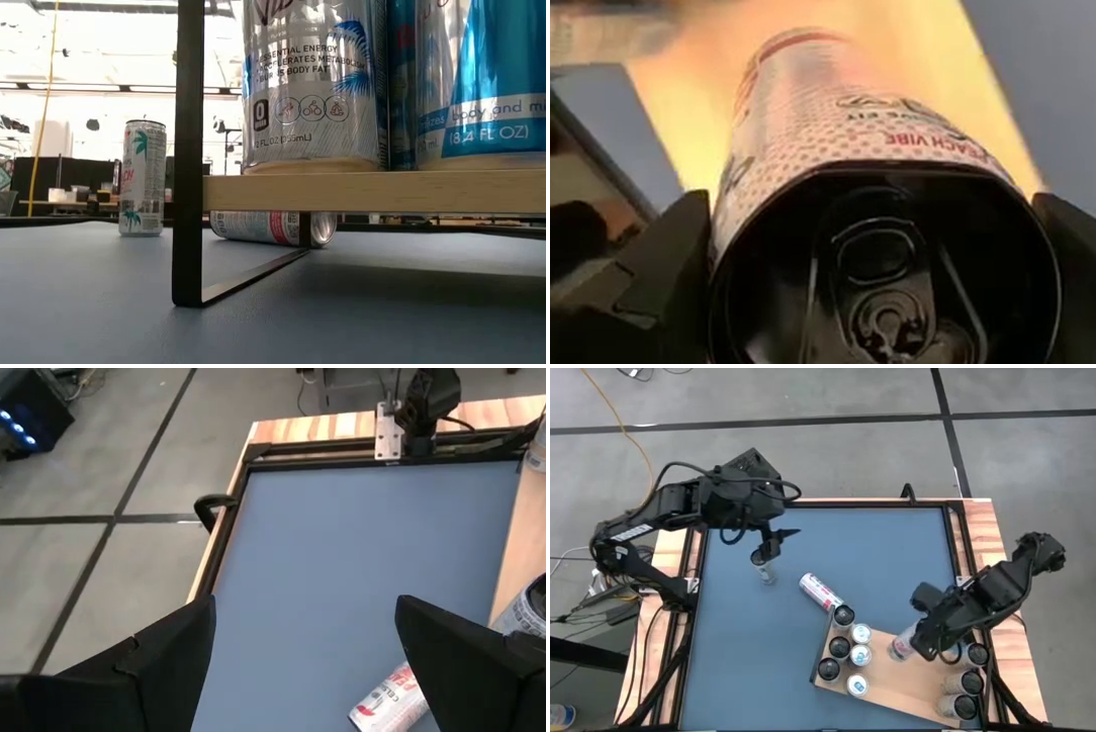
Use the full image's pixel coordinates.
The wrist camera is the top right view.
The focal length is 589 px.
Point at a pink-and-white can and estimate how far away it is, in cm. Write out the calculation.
Pixel: (856, 184)
Edges: (710, 239), (1047, 239)
Size in the image = 1047 - 710 = 337 px
Physical size ≈ 5.0 cm
Distance = focal length · physical size / size in the image = 589 · 5.0 / 337 = 8.7 cm
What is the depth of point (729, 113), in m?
0.351
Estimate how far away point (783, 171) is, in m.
0.086
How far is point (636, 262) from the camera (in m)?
0.075
